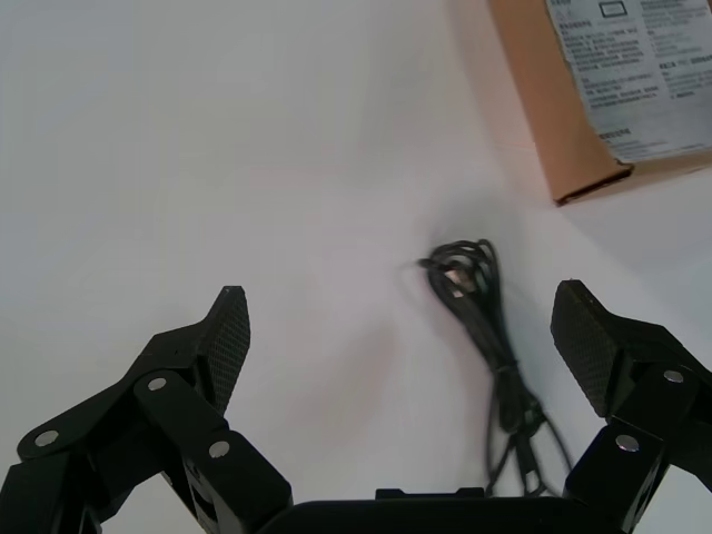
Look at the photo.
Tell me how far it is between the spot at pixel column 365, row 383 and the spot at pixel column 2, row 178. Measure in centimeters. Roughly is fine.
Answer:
17cm
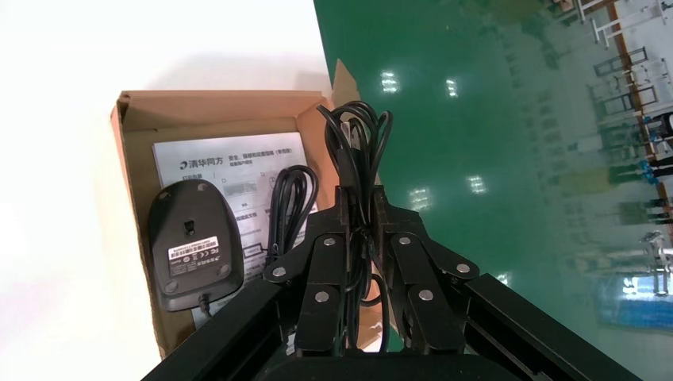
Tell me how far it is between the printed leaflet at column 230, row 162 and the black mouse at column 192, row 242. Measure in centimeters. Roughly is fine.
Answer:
10cm
